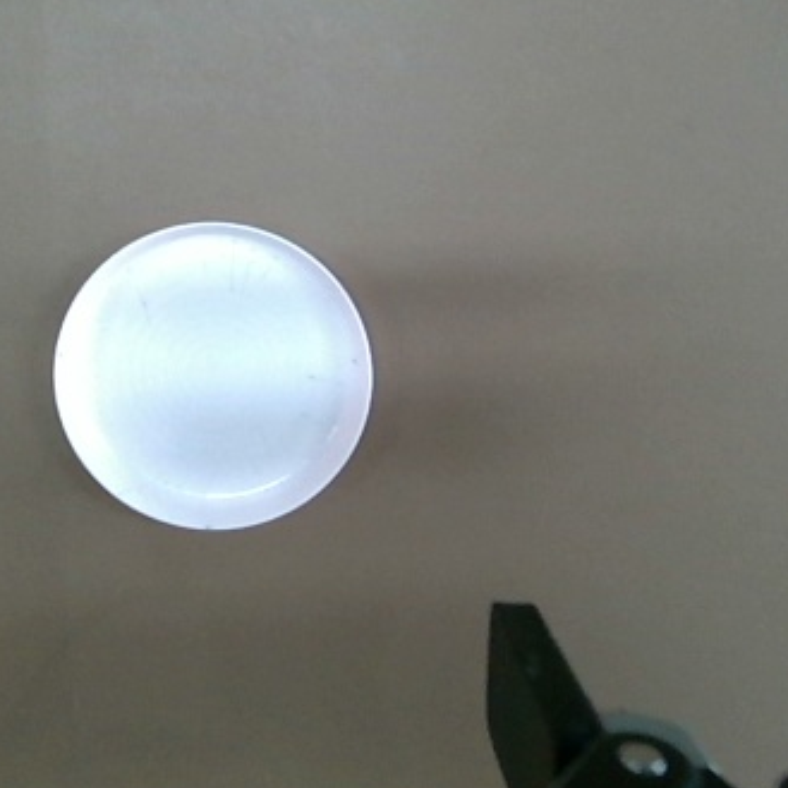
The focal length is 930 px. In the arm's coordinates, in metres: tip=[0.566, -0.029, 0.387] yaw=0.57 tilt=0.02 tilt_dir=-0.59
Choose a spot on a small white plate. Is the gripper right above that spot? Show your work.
Small white plate: at (211, 355)
Spot straight below the gripper: (257, 298)
Gap right in the image ≈ -0.028 m
Gap up in the image ≈ -0.034 m
Image right, in the arm's axes = (cos(yaw), sin(yaw)) = (cos(0.57), sin(0.57)) = (0.842, 0.540)
Image up, in the arm's axes = (-sin(yaw), cos(yaw)) = (-0.540, 0.842)
Move = gap right · image right + gap up · image up = -0.028 · (0.842, 0.540) + (-0.034) · (-0.540, 0.842) = (-0.005, -0.044) m
Target = tip + move = (0.566, -0.029) + (-0.005, -0.044) = (0.561, -0.073) m
Distance to move = √((-0.005)² + (-0.044)²) = 0.044 m
Lined up (within 0.02 m)? 0.044 ≥ 0.02, so no
